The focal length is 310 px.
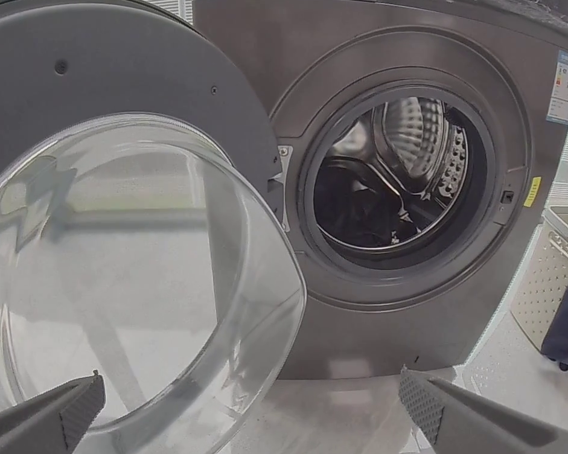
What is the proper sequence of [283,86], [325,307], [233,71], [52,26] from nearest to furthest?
1. [52,26]
2. [233,71]
3. [283,86]
4. [325,307]

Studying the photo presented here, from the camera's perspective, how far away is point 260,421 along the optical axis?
1.922 ft

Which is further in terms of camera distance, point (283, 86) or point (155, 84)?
point (283, 86)

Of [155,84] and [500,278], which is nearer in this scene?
[155,84]

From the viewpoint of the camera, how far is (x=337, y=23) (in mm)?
328

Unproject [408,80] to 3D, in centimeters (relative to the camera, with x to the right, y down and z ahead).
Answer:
(16.4, -18.6, 37.1)

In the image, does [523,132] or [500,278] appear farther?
[500,278]

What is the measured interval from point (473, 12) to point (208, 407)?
21.84 inches

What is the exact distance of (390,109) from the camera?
26.35 inches

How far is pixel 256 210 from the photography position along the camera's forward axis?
0.266m

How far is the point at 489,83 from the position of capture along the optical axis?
0.378 m

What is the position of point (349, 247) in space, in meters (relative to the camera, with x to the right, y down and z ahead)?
(0.121, 0.037, 0.580)

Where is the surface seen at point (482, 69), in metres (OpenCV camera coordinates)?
(0.275, -0.211, 0.366)

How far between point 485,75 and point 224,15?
1.154 ft

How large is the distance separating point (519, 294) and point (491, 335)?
16.0 centimetres

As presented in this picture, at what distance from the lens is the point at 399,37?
1.120ft

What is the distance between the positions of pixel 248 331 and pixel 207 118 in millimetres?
216

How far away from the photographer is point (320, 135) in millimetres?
400

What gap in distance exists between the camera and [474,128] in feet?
1.355

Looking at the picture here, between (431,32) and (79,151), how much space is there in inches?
16.05

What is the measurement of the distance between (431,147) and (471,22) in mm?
436

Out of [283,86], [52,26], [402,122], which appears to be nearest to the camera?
[52,26]

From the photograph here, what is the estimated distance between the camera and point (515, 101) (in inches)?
15.30
